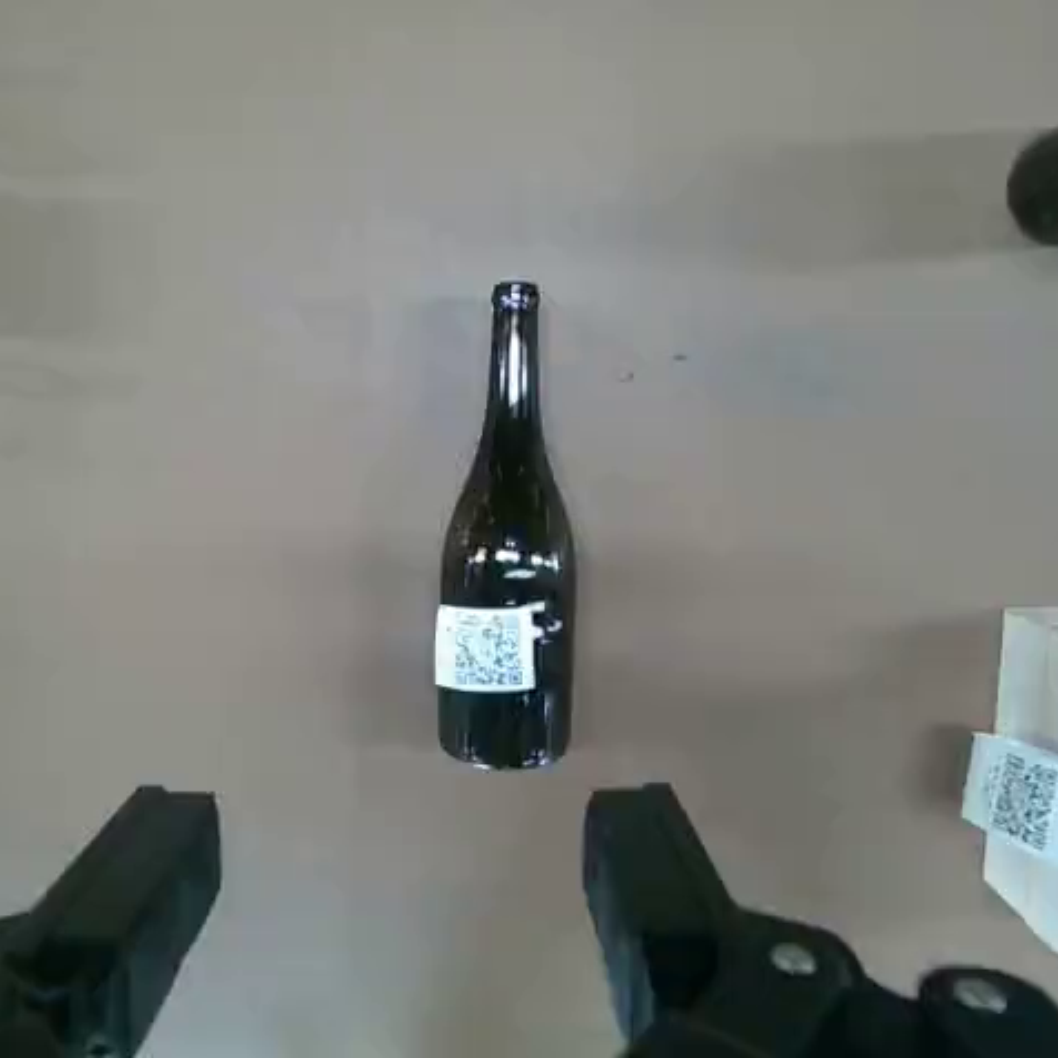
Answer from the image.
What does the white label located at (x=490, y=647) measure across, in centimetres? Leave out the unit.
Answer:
6.1
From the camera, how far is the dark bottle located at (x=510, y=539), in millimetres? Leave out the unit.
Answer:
520
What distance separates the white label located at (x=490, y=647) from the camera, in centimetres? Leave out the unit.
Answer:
51.1
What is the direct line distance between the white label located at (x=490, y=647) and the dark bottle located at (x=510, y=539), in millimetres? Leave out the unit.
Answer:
66
